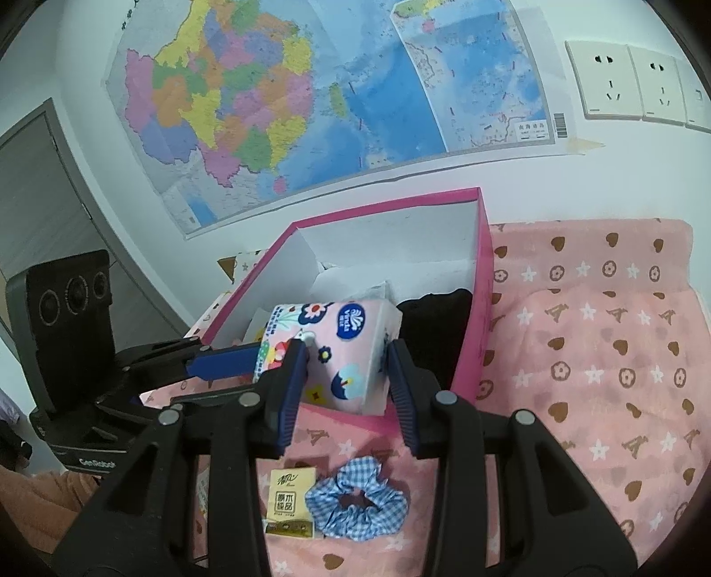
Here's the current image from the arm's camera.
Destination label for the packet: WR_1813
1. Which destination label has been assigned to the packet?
WR_1813
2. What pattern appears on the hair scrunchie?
A blue and white check.
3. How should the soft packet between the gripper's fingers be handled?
Grip it gently to avoid crushing it.
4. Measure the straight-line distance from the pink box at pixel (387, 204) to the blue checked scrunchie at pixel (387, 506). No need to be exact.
Approximately 32 cm
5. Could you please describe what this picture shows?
A black gripper holds a flowered packet in front of an open pink-edged box on a pink patterned cloth, with a colourful map and electrical sockets on the wall behind.
